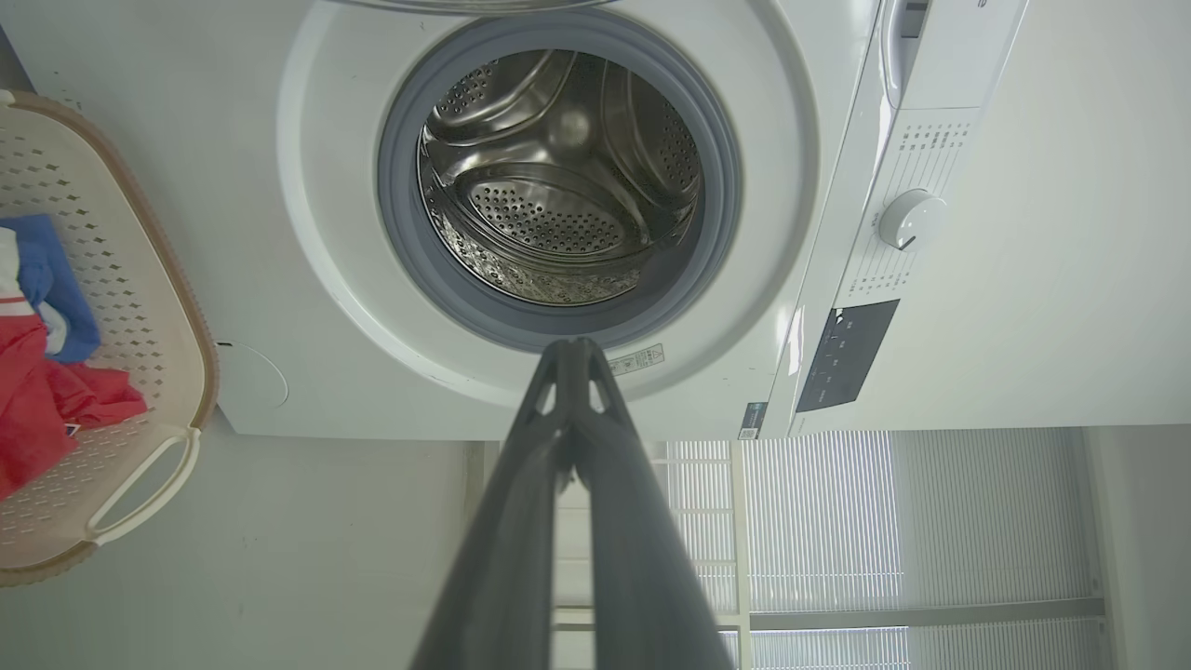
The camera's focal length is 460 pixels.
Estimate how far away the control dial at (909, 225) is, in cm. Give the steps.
Actual size ≈ 5.5 cm
Opposite edges: (897, 248), (928, 193)
Size in pixels = √((928 − 897)² + (248 − 193)²) = 63 px
Distance = focal length × actual size / size in pixels = 460 × 5.5 / 63 = 40.2 cm
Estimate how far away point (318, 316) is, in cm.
48.7
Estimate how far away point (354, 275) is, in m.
0.476
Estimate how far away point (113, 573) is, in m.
0.463
